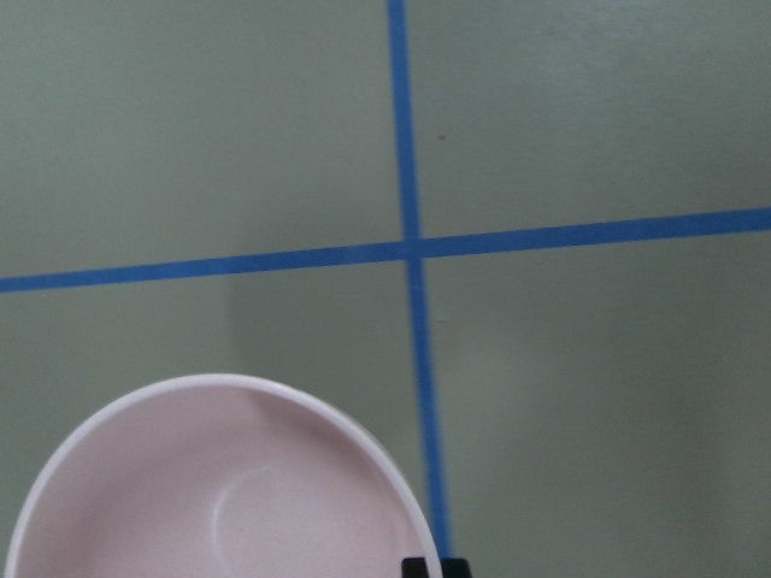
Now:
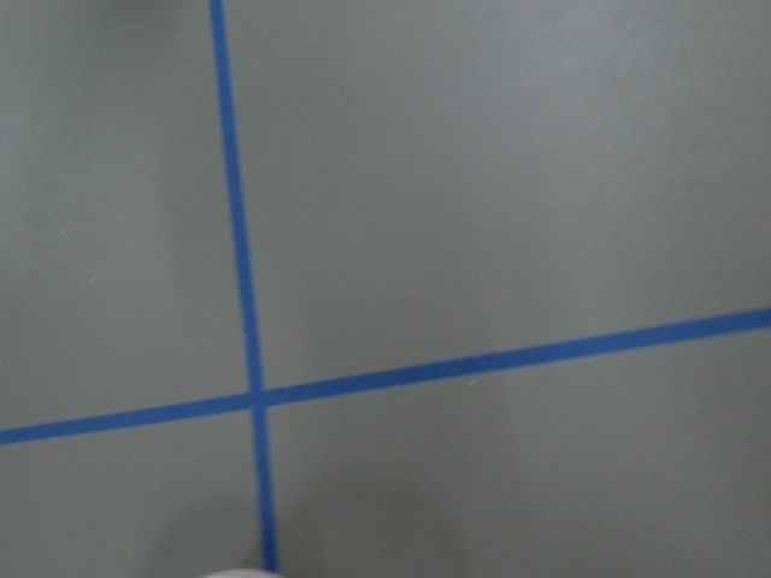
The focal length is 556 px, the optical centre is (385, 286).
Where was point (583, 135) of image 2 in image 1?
out of view
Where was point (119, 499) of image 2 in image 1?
[3, 352]
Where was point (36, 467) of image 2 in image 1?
out of view
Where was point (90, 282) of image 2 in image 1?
out of view
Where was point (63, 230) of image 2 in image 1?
out of view
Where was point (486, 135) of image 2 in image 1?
out of view
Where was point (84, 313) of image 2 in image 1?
out of view
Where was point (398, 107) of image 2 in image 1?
out of view
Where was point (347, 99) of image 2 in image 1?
out of view
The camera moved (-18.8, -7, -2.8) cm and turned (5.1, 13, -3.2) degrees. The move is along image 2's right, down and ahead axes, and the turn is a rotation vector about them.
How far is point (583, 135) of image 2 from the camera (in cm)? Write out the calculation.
Same point in image 1: out of view, so can't triangulate
Estimated depth ~ 33.4 cm
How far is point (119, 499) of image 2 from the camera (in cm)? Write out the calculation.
Same point in image 1: (3, 352)
Lens distortion: small
Corrected for the turn = (3, 352) rotated by (-5.1, -13, 3.2) degrees = (-236, 393)
Disparity in x = -236 - 119 = -355 px
Pixels from centre = -236 - 385 = -621 px
Depth = (focal length * move right - pixels from centre * move ahead) / disparity = (556 * (-18.8) - (-621) * (-2.8)) / (-355) = (-10452.8 - 1738.8) / (-355) = -12191.6 / (-355) = 34.3 cm
